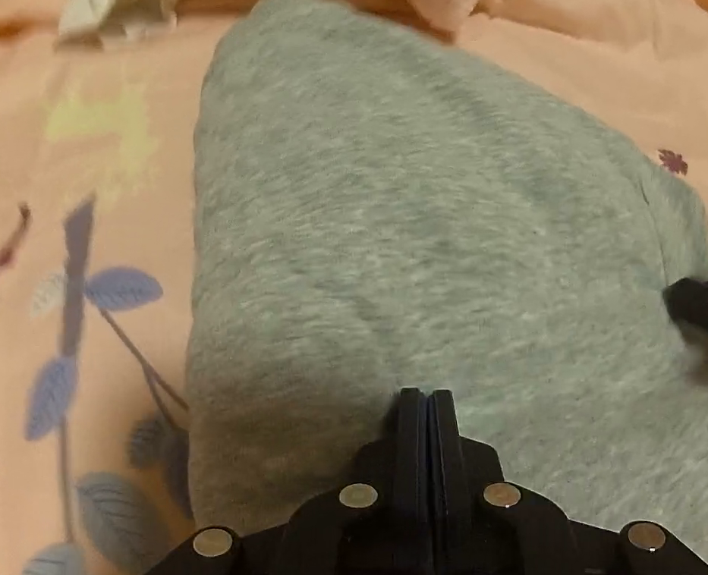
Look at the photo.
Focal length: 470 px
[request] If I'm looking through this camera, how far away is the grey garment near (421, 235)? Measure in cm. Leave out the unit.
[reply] 12.8
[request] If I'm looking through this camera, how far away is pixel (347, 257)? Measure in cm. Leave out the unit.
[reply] 12.1
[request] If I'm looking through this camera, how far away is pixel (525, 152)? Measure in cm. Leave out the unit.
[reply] 15.5
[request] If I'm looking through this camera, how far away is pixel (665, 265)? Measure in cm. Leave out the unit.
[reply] 16.1
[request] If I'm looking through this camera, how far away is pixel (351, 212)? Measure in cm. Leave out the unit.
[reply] 12.7
